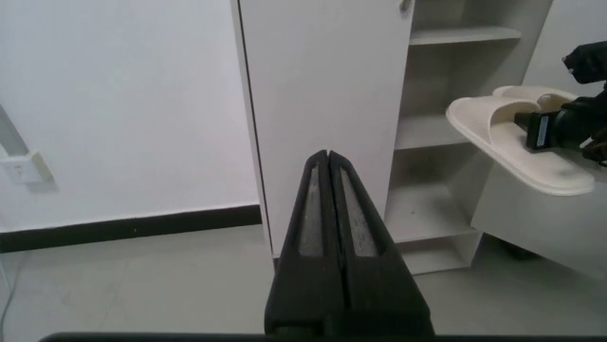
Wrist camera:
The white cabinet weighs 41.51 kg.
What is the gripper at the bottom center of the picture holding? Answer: Nothing
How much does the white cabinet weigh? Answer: The white cabinet weighs 41.51 kg.
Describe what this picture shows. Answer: A closed black gripper points toward a white cabinet with a shut door and open shelves, while another black gripper on the right holds a pair of white slippers.
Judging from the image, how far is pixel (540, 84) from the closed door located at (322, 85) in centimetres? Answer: 33.3cm
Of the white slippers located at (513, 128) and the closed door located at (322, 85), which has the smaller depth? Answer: the white slippers
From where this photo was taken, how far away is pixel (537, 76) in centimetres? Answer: 45.9cm
